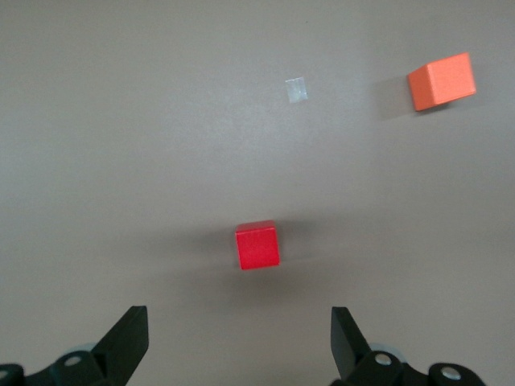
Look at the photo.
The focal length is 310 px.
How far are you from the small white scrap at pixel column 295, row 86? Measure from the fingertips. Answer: about 32.0 centimeters
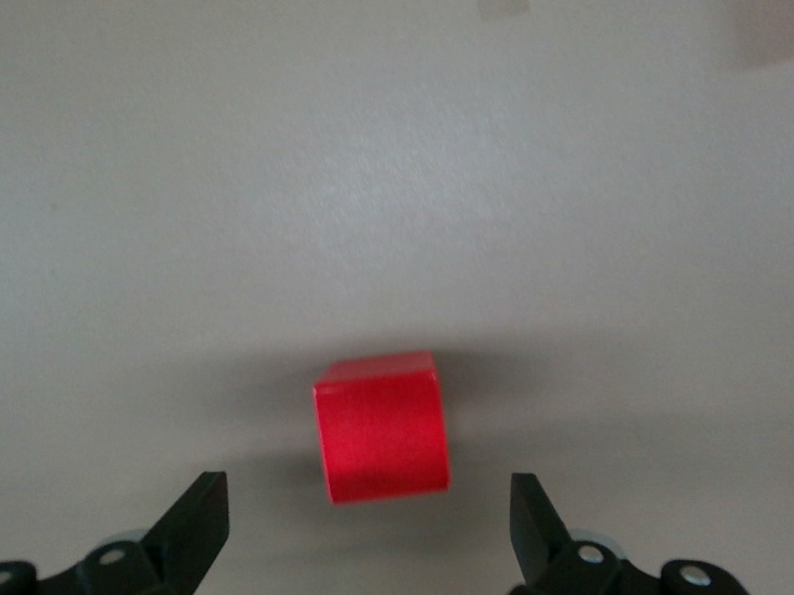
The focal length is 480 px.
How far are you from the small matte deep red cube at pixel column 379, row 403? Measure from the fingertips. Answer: about 3.1 centimeters
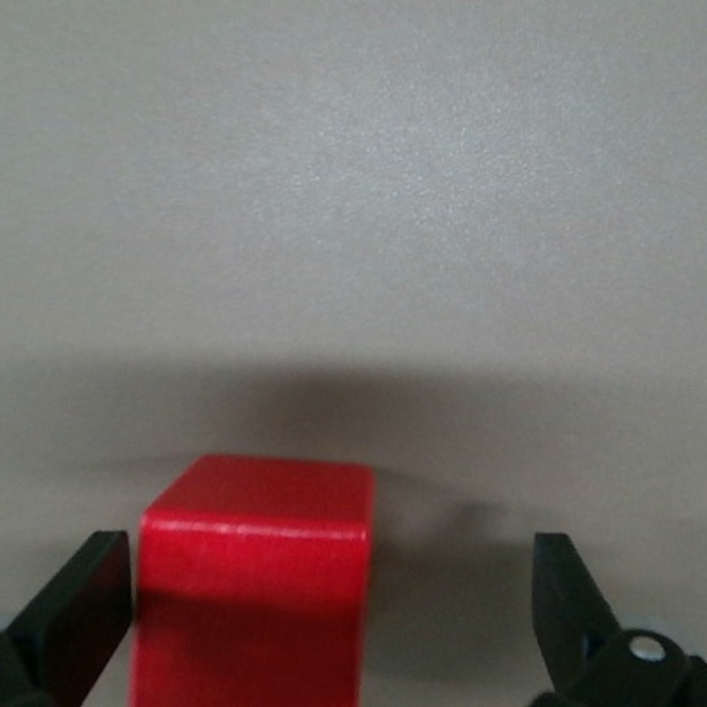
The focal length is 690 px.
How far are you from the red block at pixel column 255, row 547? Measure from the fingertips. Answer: about 2.7 centimeters
